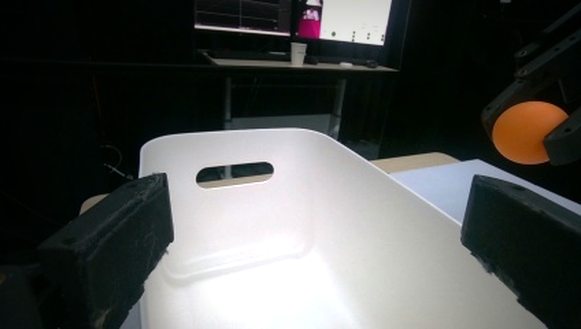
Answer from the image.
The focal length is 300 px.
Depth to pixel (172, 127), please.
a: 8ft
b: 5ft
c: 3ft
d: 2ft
b: 5ft
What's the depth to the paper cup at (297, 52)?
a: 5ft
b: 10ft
a: 5ft
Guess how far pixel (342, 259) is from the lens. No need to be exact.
1ft
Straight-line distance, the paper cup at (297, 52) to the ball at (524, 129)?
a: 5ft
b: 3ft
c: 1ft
a: 5ft
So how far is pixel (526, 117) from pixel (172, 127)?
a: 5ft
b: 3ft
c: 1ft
a: 5ft
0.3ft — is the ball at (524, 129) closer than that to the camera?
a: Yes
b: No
b: No
